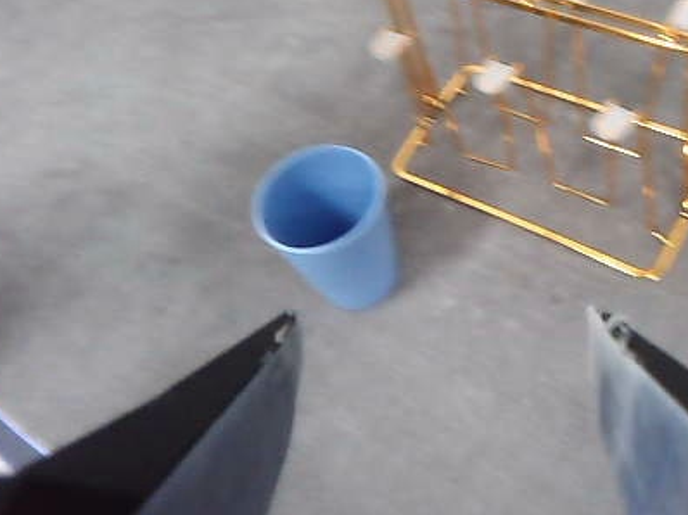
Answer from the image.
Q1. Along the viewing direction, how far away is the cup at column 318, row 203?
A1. 546 mm.

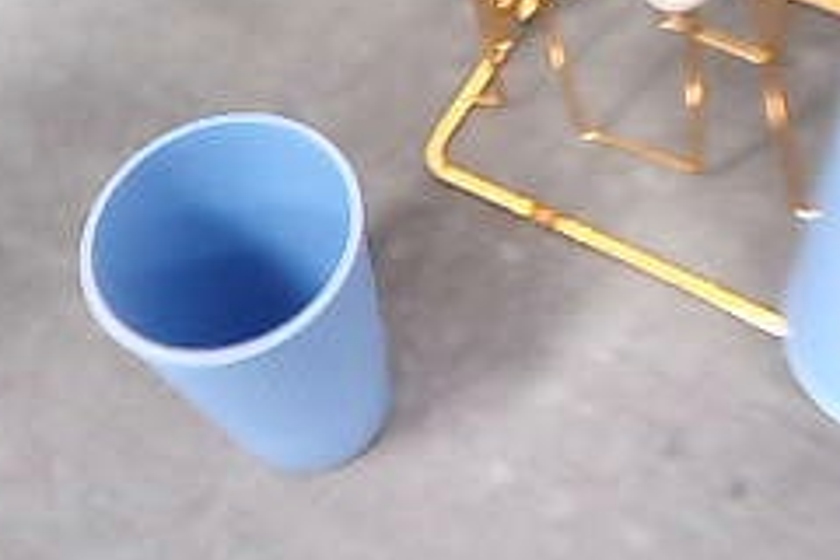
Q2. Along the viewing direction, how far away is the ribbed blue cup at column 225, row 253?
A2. 509 mm.

